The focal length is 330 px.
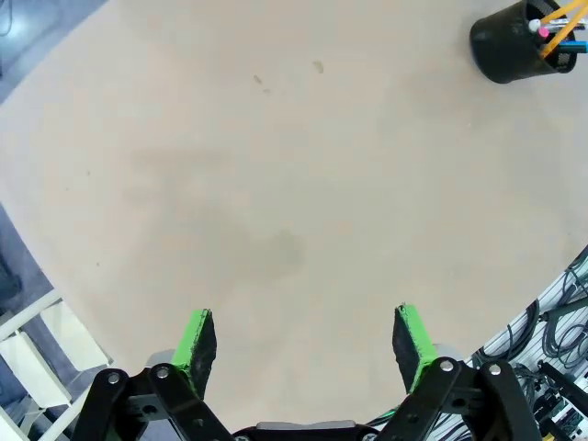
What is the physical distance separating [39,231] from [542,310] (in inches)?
33.94

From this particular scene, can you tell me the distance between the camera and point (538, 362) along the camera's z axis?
584mm

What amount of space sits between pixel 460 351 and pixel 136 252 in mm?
404

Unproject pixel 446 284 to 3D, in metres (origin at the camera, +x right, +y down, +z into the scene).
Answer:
(0.174, 0.067, 0.349)

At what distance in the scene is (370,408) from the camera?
0.378 metres

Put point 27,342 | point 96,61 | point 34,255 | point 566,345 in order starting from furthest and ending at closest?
point 27,342, point 566,345, point 34,255, point 96,61

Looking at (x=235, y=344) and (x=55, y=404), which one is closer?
(x=235, y=344)

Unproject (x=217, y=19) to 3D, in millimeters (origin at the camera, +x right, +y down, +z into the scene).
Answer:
(-72, -193, 266)

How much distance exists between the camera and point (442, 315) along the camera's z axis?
0.358 metres

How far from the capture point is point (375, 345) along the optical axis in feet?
1.167

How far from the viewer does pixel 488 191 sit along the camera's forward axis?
0.331 m

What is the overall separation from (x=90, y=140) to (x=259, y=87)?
0.173 meters

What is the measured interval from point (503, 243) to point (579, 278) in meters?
0.437

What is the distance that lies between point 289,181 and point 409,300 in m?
0.186

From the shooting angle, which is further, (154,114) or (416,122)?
(416,122)

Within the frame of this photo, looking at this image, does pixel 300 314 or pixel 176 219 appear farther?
pixel 300 314

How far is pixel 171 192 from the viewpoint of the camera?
0.297 m

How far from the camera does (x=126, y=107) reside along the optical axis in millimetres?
274

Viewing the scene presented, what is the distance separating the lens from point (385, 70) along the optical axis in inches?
11.52

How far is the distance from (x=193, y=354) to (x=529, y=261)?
1.398 feet

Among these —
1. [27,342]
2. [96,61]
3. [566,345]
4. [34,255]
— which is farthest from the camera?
[27,342]

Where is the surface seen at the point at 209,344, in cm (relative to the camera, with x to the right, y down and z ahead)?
(-3.5, 5.0, 13.0)

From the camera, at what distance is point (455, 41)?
29.1 cm
